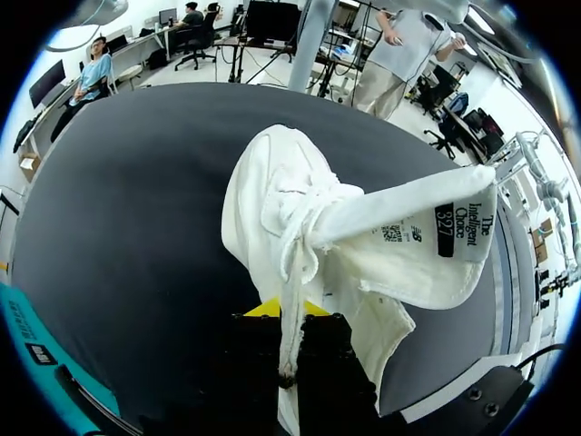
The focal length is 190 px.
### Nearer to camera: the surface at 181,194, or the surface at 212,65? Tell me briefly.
Closer: the surface at 181,194

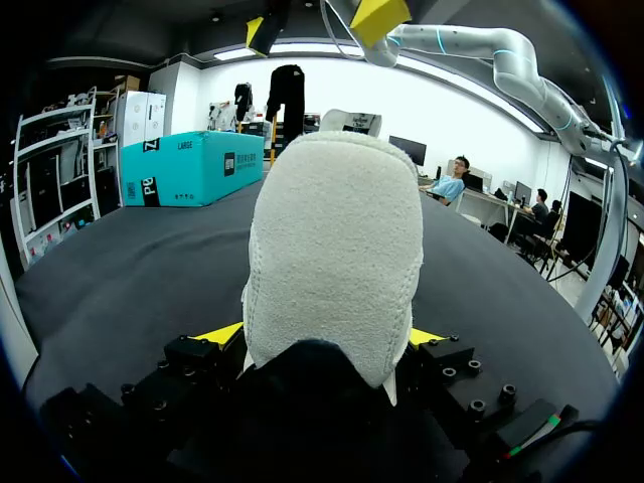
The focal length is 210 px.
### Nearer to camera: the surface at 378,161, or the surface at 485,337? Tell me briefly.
Closer: the surface at 378,161

